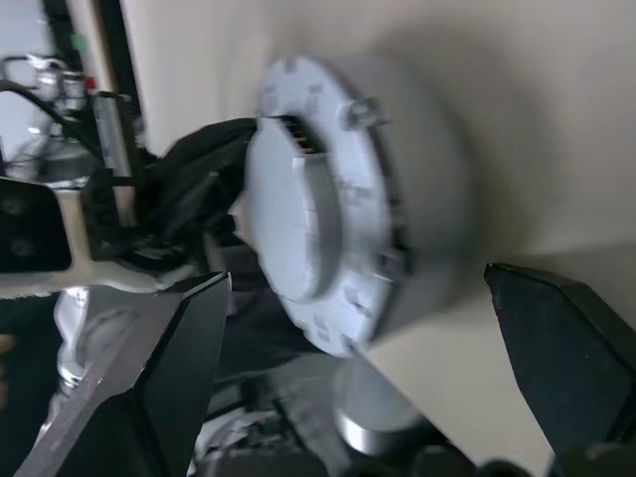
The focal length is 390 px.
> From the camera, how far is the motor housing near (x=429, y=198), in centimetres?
About 9.5 centimetres.
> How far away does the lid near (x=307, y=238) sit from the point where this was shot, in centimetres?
About 10.4 centimetres.
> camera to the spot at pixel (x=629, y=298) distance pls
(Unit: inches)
About 3.4 inches.
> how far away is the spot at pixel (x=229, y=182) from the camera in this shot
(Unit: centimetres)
About 16.1 centimetres.
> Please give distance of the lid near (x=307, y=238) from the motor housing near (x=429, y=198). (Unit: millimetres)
About 33 millimetres.
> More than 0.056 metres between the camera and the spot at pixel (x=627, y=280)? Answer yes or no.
Yes.
